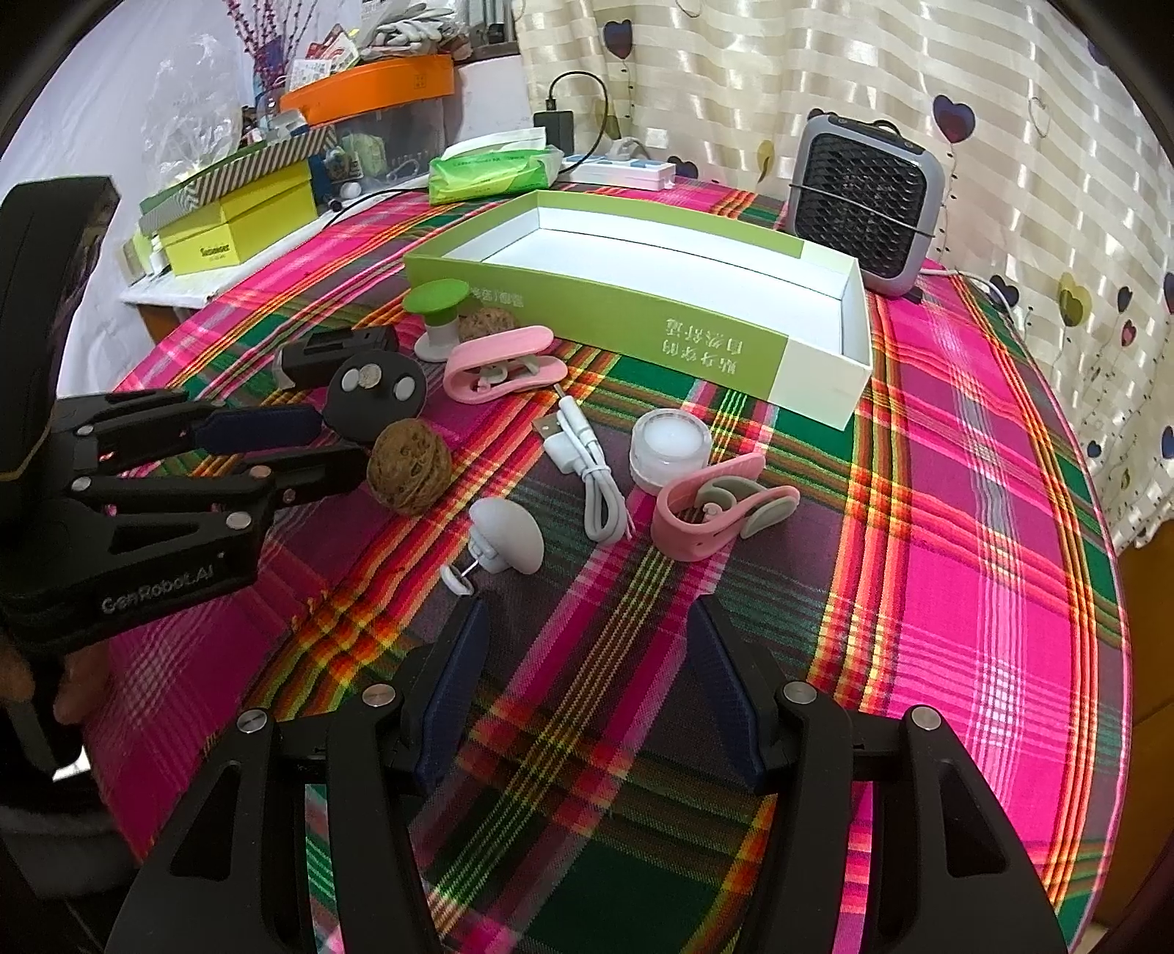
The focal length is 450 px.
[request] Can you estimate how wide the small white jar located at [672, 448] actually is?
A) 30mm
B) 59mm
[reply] A
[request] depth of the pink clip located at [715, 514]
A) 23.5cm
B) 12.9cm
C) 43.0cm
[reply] B
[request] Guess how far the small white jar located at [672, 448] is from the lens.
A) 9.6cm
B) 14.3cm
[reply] B
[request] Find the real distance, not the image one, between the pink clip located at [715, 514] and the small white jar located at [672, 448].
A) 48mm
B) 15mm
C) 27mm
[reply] C
